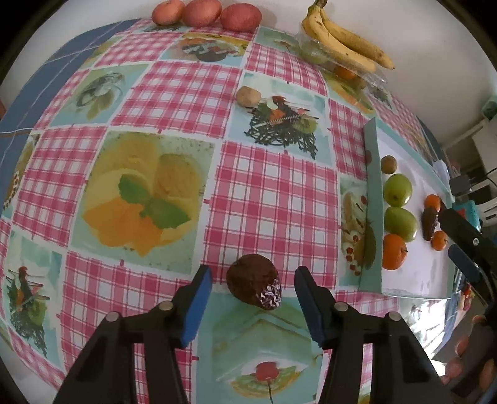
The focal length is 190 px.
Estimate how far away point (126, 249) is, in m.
0.124
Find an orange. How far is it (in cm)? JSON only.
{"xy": [394, 246], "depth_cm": 15.7}
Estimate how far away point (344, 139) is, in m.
0.214
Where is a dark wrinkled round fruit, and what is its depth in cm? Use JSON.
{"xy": [252, 279], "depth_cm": 12.0}
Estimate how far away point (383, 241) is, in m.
0.154
